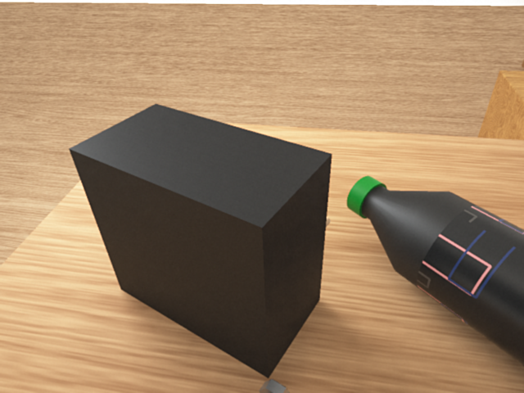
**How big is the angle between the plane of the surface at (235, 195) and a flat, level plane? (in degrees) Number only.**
0

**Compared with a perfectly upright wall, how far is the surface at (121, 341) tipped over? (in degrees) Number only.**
90

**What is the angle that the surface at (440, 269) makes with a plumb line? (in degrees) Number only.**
20

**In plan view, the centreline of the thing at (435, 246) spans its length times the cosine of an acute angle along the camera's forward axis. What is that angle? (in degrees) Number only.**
35

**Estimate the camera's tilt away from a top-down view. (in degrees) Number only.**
53

